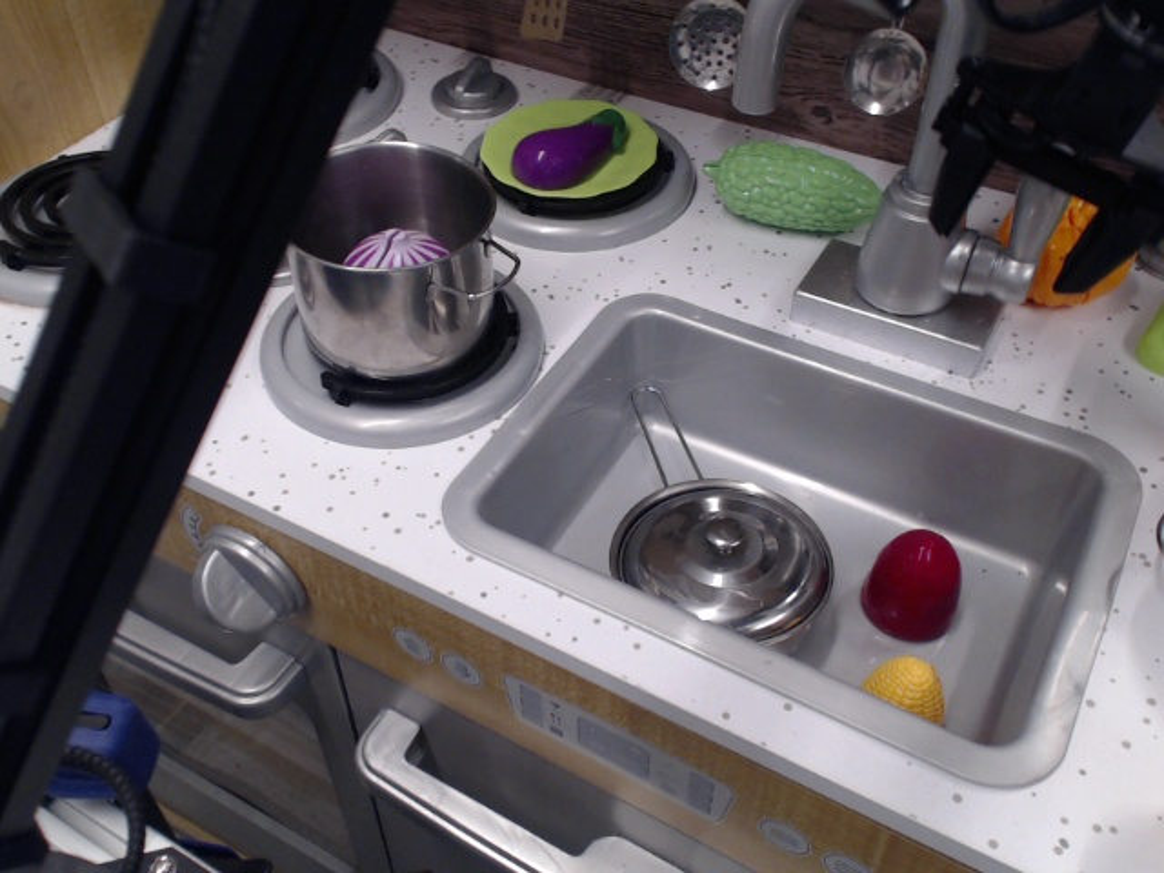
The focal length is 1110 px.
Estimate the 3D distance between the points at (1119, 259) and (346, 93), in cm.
36.1
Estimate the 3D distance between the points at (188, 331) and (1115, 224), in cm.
36.8
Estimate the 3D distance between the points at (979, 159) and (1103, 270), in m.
0.066
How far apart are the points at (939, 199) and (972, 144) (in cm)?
3.1
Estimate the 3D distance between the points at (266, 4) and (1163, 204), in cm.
37.2
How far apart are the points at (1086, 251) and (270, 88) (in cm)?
38.1
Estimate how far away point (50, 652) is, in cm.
17.6
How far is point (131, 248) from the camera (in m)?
0.153
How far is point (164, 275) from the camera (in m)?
0.153
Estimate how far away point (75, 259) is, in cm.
16.2
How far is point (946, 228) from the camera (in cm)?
45.7
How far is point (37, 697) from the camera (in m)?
0.180
